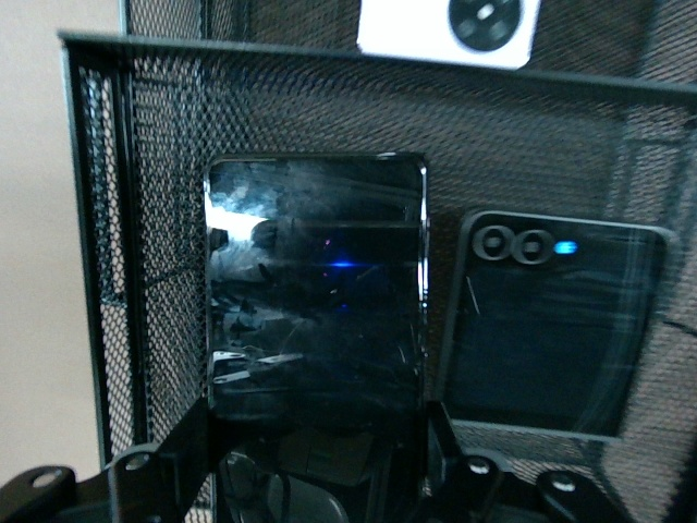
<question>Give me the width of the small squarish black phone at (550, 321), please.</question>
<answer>6.9 cm</answer>
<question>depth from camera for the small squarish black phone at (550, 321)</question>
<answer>14.9 cm</answer>
